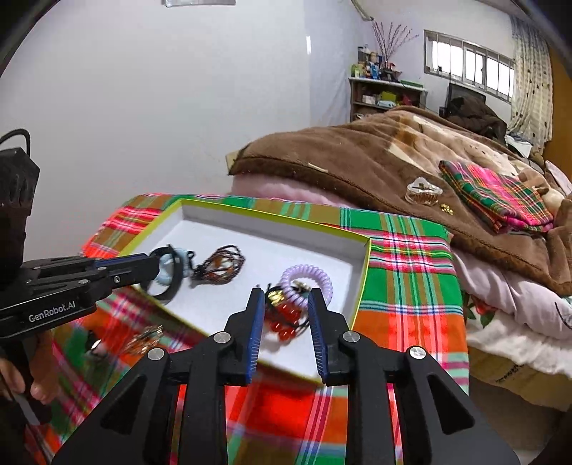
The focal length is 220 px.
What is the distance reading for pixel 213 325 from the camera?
0.623 ft

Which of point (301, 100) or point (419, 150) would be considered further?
point (301, 100)

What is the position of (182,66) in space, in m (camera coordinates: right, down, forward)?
(-0.439, -0.753, 0.654)

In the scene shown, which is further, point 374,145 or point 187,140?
point 187,140

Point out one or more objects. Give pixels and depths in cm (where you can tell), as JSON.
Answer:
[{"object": "folded plaid cloth", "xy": [497, 197]}, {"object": "brown blanket", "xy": [357, 161], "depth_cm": 41.9}, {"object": "clear hair clip", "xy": [423, 191]}, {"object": "purple coil tie", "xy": [307, 282]}]

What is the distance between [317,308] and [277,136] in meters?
0.466

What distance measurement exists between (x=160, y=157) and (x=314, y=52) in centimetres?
132.2

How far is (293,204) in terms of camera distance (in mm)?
323

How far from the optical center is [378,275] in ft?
0.711

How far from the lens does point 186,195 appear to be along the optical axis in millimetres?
373

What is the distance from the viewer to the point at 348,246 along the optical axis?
0.758 feet

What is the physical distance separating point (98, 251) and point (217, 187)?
2.921 feet

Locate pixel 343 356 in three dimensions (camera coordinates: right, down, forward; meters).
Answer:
(0.022, 0.043, 0.071)

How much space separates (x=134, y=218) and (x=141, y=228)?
44 millimetres

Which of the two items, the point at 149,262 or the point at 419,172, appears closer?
the point at 149,262

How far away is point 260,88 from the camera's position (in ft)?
3.373

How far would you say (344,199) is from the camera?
359 millimetres

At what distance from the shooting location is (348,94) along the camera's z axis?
172.9cm
